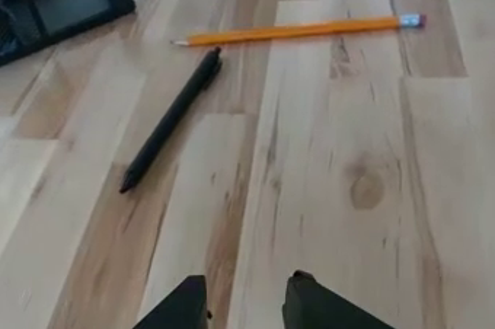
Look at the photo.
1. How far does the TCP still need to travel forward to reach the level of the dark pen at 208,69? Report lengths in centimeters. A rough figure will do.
25 centimeters
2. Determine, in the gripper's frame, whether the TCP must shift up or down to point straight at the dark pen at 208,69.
Up
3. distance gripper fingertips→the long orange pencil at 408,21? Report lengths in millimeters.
311 millimeters
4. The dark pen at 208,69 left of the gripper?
Yes
